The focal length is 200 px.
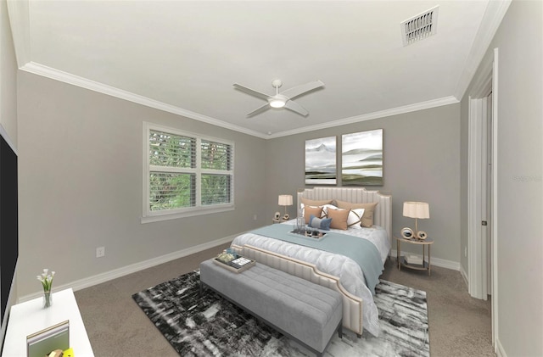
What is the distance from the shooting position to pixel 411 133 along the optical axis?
3457 mm

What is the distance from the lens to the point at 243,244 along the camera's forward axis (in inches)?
106

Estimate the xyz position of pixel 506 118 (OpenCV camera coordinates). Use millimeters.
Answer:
(1704, -438, 1483)

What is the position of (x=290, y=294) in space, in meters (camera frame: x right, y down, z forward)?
(0.16, 0.98, 1.72)

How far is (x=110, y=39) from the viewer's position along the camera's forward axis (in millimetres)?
1863

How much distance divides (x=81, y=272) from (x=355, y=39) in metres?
4.06

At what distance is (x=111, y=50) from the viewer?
6.62 ft

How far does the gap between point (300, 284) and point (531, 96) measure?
202cm

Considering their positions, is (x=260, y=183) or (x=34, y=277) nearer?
(x=34, y=277)

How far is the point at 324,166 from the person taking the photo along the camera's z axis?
437 cm

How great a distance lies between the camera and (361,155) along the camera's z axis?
3.90 m

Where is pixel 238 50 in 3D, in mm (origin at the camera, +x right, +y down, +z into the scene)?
(-322, -1263, 2014)

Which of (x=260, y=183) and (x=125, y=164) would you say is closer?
(x=125, y=164)

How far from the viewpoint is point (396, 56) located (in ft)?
6.89

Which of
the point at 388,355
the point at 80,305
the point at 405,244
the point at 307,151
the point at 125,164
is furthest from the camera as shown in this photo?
the point at 307,151

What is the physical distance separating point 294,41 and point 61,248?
3479mm

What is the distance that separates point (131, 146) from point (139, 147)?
10 cm

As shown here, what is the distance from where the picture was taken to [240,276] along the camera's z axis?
6.68 feet

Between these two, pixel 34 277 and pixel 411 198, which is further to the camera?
pixel 411 198

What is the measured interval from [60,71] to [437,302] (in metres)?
5.05

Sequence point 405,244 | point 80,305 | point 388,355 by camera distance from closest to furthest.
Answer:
point 388,355 → point 80,305 → point 405,244

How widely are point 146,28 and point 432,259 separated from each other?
4.70 m

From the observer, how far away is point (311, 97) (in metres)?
3.07
